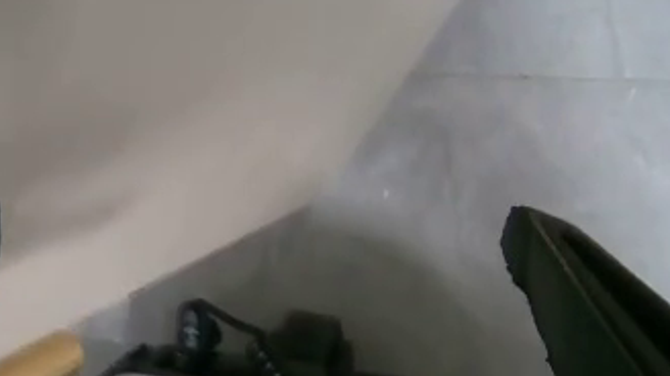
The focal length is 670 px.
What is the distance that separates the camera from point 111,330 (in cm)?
78.8

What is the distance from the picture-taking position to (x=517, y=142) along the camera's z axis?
67.6cm

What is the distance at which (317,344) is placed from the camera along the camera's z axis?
53.7 centimetres

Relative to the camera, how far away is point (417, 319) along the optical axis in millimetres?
734

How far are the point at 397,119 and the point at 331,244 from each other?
0.149 meters

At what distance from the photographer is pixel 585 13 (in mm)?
637

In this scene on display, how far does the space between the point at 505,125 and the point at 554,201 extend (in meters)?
0.085

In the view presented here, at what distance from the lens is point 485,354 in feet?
2.382

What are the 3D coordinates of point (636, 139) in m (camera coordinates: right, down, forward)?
(0.261, -0.040, 0.655)

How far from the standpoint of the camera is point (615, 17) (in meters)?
0.627

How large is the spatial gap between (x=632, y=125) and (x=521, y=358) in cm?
24.8

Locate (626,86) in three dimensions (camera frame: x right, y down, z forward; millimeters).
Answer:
(247, -86, 645)

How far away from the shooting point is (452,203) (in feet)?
2.299

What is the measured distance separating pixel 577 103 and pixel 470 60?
0.330 feet

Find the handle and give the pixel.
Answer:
(17, 374)
